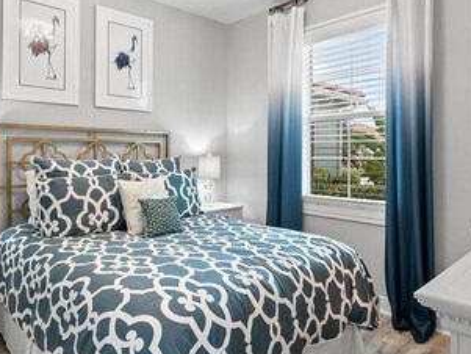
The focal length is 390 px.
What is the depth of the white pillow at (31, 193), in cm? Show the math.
Endpoints: (30, 169), (34, 224)
Actual span ≈ 38.6 cm
Span in pixels = sqrt((34 - 30)^2 + (224 - 169)^2) = 55 px
Depth = focal length * actual span / span in pixels = 390 * 38.6 / 55 = 273.7 cm
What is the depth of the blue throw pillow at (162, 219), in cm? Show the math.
Endpoints: (158, 198), (163, 235)
Actual span ≈ 24.9 cm
Span in pixels = sqrt((163 - 158)^2 + (235 - 198)^2) = 37 px
Depth = focal length * actual span / span in pixels = 390 * 24.9 / 37 = 262.5 cm
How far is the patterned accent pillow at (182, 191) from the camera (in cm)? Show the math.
Endpoints: (179, 171), (188, 217)
Actual span ≈ 37.4 cm
Span in pixels = sqrt((188 - 179)^2 + (217 - 171)^2) = 47 px
Depth = focal length * actual span / span in pixels = 390 * 37.4 / 47 = 310.3 cm
